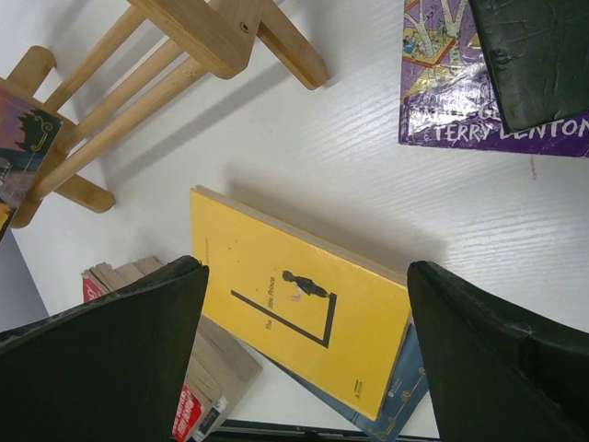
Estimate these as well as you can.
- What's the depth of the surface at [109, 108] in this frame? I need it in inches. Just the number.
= 15.6
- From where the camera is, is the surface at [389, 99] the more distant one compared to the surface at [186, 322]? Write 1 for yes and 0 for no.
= 1
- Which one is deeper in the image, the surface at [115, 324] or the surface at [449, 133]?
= surface at [449, 133]
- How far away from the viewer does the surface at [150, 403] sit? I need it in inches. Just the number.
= 4.0
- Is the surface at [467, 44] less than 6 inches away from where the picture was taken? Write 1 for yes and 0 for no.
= 0
